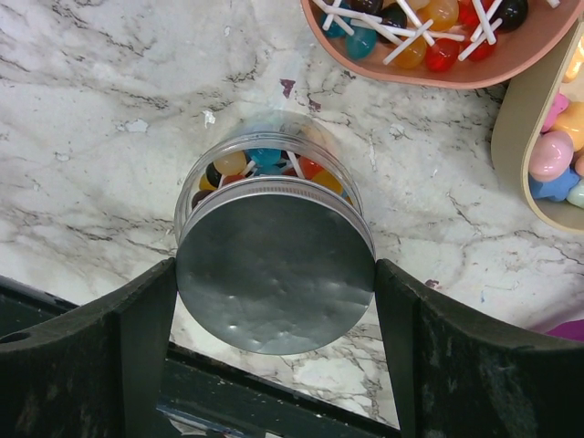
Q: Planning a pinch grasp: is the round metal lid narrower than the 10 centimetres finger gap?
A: Yes.
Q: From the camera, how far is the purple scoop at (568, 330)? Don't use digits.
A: Twenty-two centimetres.
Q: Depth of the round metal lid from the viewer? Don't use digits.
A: Fourteen centimetres.
